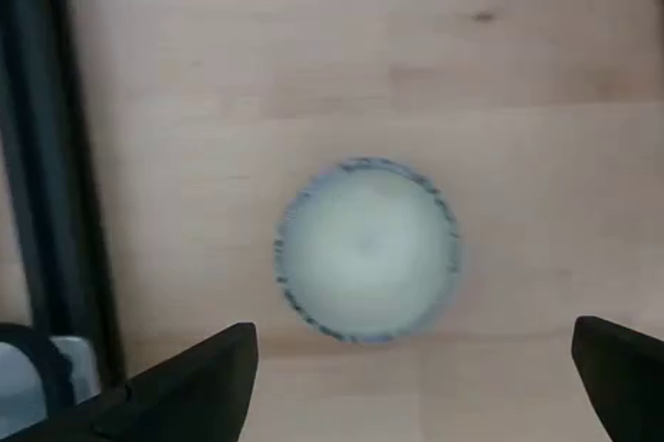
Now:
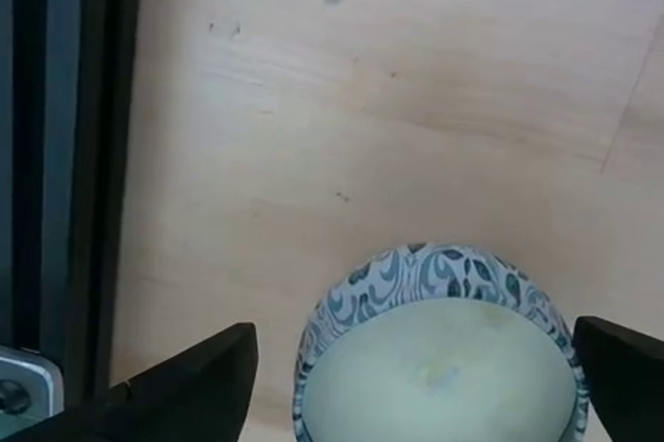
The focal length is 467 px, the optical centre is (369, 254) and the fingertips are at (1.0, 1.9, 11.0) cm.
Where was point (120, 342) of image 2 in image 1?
[128, 329]
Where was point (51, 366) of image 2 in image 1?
[85, 340]
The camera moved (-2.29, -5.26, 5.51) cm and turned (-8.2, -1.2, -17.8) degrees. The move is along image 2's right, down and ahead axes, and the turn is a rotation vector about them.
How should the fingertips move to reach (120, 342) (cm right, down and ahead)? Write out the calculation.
Match in image 1: (128, 329)
Lens distortion: small
With the camera's turn undone = (128, 329) rotated by (8.2, 1.2, 17.8) degrees = (139, 188)
Shift in y = 188 - 342 = -154 px
Pixels from centre = 188 - 254 = -66 px
Depth = (focal length × move down - pixels from centre × move ahead) / shift = (467 × (-5.26) - (-66) × 5.51) / (-154) = (-2456.42 - (-363.66)) / (-154) = -2092.76 / (-154) = 13.6 cm
Right of the camera = (x - centre x) × depth / focal length = (120 - 369) × 13.6 / 467 = -7.3 cm
Down from the camera = (y - centre y) × depth / focal length = (342 - 254) × 13.6 / 467 = 2.6 cm
From the fingertips = (right, down, depth) - fingertips = (-7.3, 2.6, 13.6) - (1.0, 1.9, 11.0) = (-8.3, 0.7, 2.6) cm
Would the fingertips close on that exact spot? no
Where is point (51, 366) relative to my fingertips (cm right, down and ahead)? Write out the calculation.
Match in image 1: (85, 340)
Lens distortion: small
With the camera's turn undone = (85, 340) rotated by (8.2, 1.2, 17.8) degrees = (97, 185)
Shift in y = 185 - 366 = -181 px
Pixels from centre = 185 - 254 = -69 px
Depth = (focal length × move down - pixels from centre × move ahead) / shift = (467 × (-5.26) - (-69) × 5.51) / (-181) = (-2456.42 - (-380.19)) / (-181) = -2076.23 / (-181) = 11.5 cm
Right of the camera = (x - centre x) × depth / focal length = (51 - 369) × 11.5 / 467 = -7.8 cm
Down from the camera = (y - centre y) × depth / focal length = (366 - 254) × 11.5 / 467 = 2.8 cm
From the fingertips = (right, down, depth) - fingertips = (-7.8, 2.8, 11.5) - (1.0, 1.9, 11.0) = (-8.8, 0.9, 0.5) cm
Would the fingertips close on that exact spot? no
